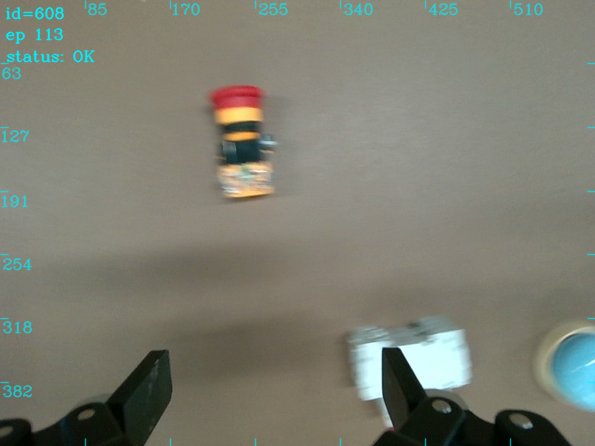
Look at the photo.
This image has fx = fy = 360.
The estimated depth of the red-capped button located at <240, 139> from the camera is 253 mm.
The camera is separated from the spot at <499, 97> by 284 mm.
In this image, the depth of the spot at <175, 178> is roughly 280 mm.
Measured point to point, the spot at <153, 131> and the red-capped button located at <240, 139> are 76 mm apart.
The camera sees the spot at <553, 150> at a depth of 288 mm.
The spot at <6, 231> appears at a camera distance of 278 mm.
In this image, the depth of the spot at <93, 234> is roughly 281 mm.
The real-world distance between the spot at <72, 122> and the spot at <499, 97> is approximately 335 mm.
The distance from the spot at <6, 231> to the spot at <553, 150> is 440 mm.
